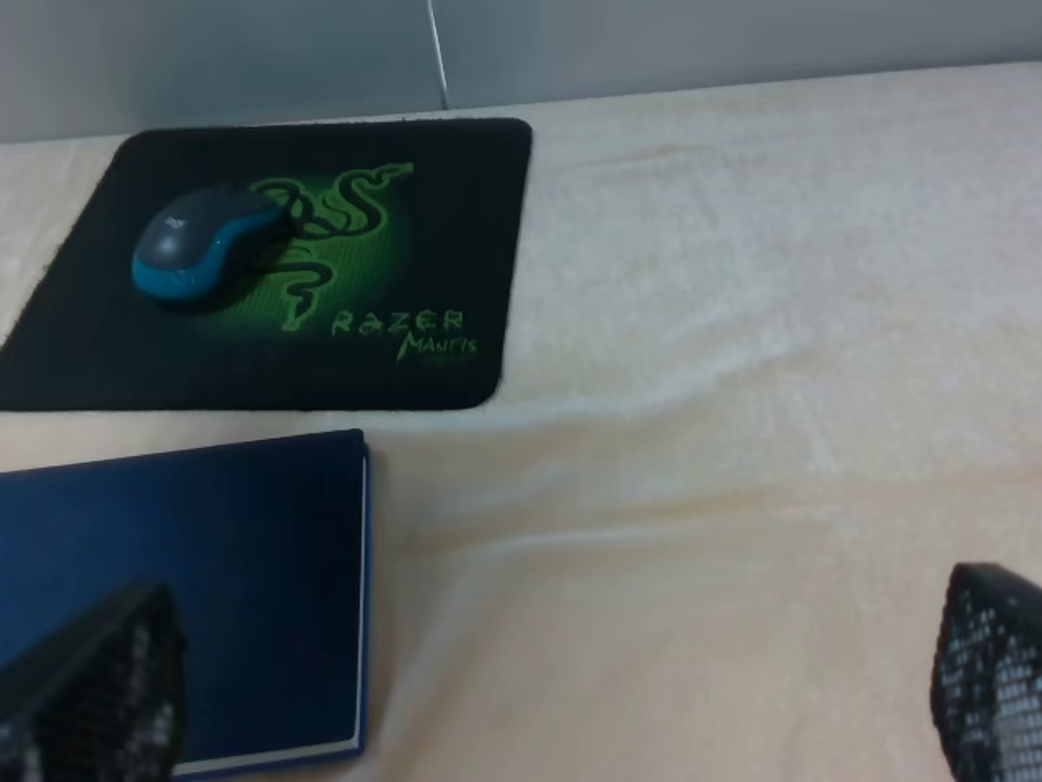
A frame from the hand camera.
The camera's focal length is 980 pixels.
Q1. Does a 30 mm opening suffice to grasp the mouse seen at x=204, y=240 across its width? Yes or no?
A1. no

